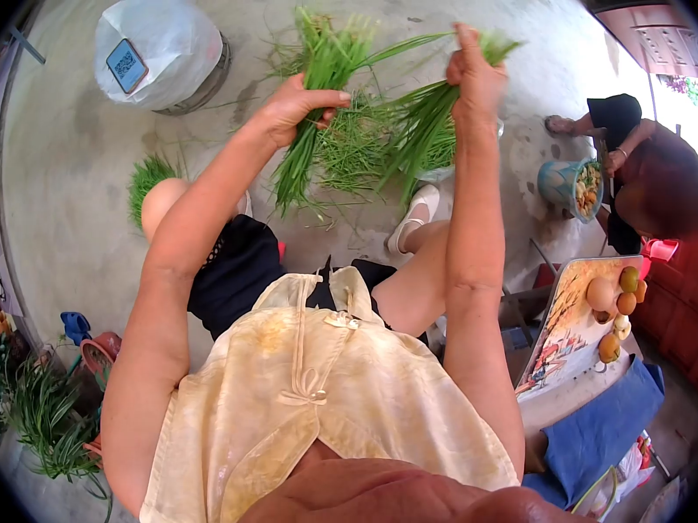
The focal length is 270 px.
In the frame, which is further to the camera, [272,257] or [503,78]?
[272,257]

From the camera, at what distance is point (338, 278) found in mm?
568

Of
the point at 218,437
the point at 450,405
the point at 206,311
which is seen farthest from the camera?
the point at 206,311

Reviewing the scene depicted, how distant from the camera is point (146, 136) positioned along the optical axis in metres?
0.635

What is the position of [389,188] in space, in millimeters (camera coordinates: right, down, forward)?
(128, -230, 819)

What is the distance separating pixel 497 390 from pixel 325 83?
0.383 m

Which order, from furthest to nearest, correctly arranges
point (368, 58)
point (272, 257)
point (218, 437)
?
point (272, 257), point (368, 58), point (218, 437)

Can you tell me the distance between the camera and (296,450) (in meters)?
0.156

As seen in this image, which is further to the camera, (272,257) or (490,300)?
(272,257)

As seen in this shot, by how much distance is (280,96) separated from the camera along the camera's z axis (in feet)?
0.818

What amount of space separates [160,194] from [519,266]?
1.206 meters

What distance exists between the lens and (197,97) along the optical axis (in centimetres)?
57.7

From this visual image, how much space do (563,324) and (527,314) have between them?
720mm

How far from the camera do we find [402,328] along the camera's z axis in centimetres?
47.4

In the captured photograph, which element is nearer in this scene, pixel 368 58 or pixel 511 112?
pixel 368 58

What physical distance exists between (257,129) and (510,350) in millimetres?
948

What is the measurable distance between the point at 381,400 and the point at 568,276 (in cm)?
45.4

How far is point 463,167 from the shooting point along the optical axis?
28.5 cm

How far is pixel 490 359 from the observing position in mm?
243

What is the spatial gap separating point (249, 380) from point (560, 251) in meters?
1.384

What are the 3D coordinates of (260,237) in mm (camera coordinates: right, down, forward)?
(-180, -49, 525)

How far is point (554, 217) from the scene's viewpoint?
0.877 meters

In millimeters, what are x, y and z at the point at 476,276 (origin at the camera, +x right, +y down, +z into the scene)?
(168, 20, 327)
